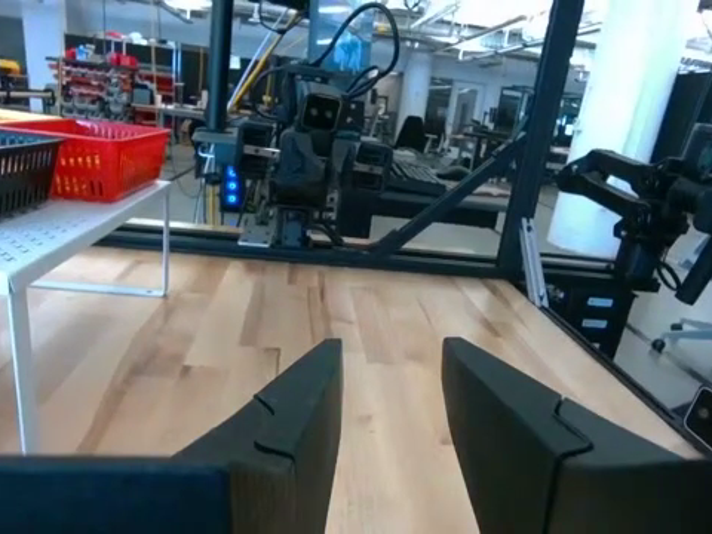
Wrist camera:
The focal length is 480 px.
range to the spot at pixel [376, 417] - 39.4 cm
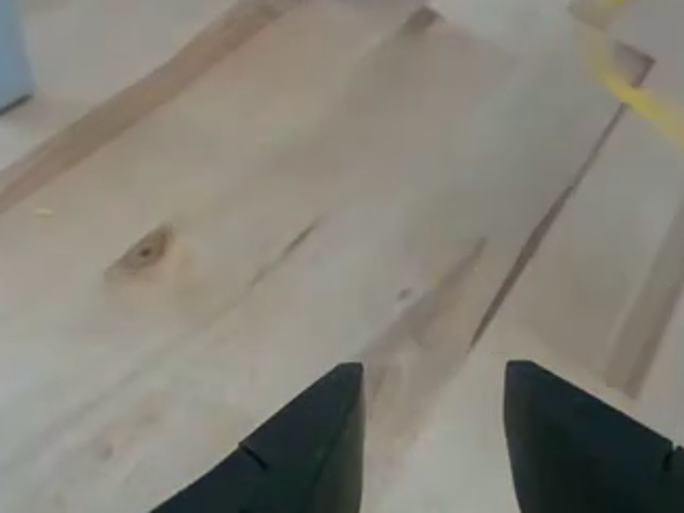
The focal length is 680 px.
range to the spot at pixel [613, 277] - 19.6 cm
